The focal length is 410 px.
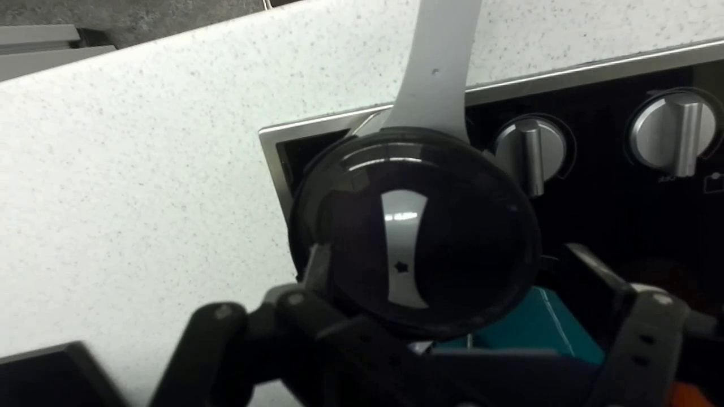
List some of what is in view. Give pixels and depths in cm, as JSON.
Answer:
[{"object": "dark round lid", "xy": [470, 220], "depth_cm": 17.1}]

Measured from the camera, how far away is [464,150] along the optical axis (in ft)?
0.550

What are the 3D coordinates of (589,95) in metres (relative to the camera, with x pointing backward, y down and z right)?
(-0.231, -0.060, 0.125)

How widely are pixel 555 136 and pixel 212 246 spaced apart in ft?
0.823

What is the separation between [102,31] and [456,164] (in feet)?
4.400

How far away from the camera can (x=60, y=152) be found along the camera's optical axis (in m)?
0.308

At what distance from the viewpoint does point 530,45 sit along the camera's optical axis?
229mm

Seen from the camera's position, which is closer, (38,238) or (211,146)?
(211,146)

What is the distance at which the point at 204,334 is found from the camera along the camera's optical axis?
0.327 ft

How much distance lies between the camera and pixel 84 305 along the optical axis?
1.208 feet

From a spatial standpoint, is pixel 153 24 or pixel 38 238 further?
pixel 153 24

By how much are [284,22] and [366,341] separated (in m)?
0.211

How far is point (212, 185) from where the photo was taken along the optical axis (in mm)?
298

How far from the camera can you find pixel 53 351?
15.04 inches

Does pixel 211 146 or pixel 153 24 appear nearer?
pixel 211 146

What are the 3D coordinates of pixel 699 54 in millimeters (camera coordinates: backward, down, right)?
(-215, -77, 173)

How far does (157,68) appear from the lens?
26.9 centimetres

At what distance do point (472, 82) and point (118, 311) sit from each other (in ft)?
1.138
